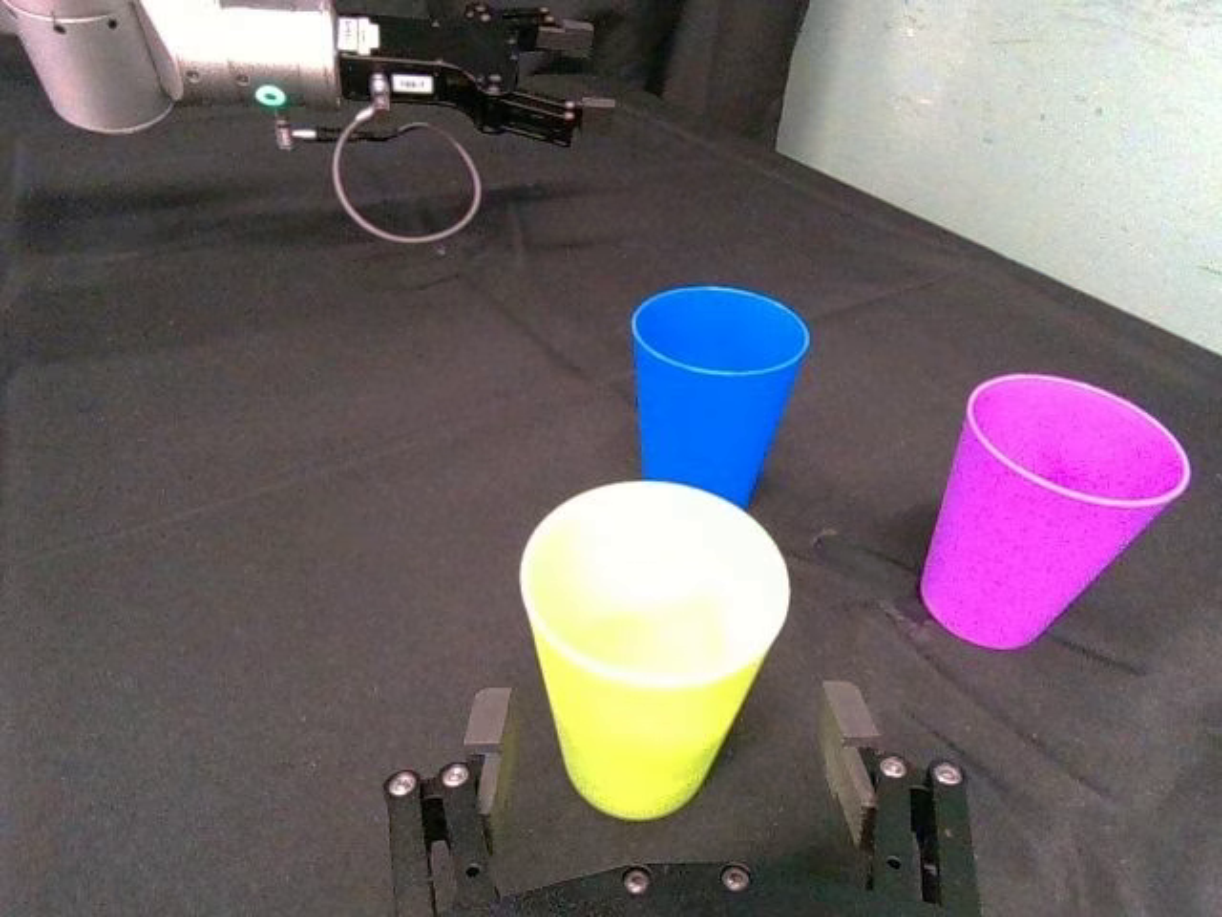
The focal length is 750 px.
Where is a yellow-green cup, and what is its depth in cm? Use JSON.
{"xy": [655, 587], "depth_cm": 20.9}
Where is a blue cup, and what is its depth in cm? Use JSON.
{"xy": [718, 352], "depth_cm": 30.7}
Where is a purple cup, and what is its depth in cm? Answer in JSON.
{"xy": [1062, 469], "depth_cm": 26.7}
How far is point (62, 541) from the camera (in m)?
0.29
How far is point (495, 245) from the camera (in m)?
0.51
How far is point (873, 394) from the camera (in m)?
0.39
